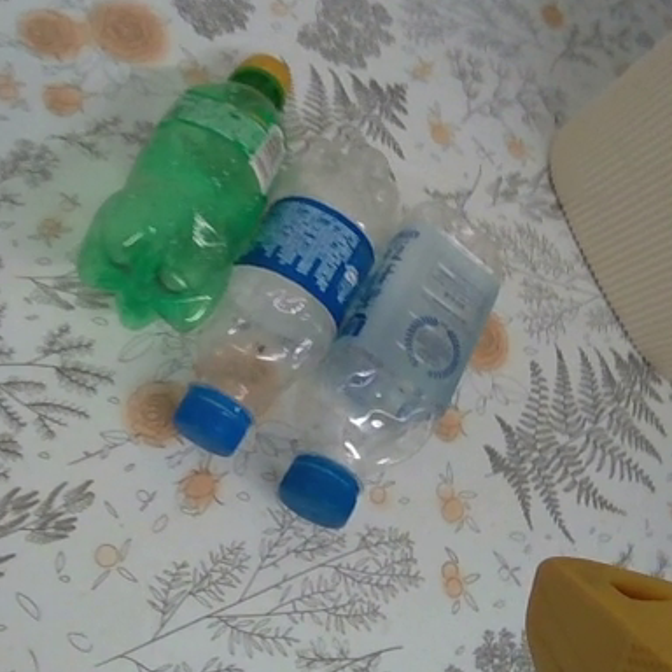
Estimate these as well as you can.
Reading the image line by line, starting at the top like a page of text, which of the green bottle at x=188, y=200 or the blue-labelled bottle at x=284, y=312 comes later? -> the blue-labelled bottle
After a pan to centre the green bottle at x=188, y=200 that goes twice as far as needed, on which side of centre does the green bottle at x=188, y=200 end up, right or left? -> right
If y coordinates were measured upward from the bottom edge of the photo, which of the blue-labelled bottle at x=284, y=312 or the green bottle at x=188, y=200 would have the smaller y? -> the blue-labelled bottle
